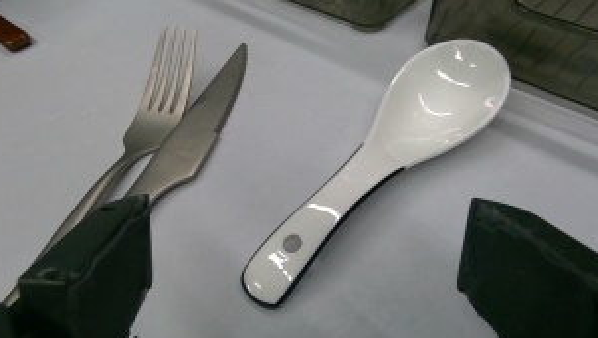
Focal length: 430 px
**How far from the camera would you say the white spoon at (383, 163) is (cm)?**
Maybe 15.5 centimetres.

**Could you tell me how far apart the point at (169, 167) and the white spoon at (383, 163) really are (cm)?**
About 8.3 centimetres apart.

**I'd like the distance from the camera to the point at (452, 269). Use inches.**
Its depth is about 5.4 inches.

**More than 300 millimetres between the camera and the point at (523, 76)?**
No.

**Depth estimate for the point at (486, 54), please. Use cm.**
Maybe 17.7 centimetres.

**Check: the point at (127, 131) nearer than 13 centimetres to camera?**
No.

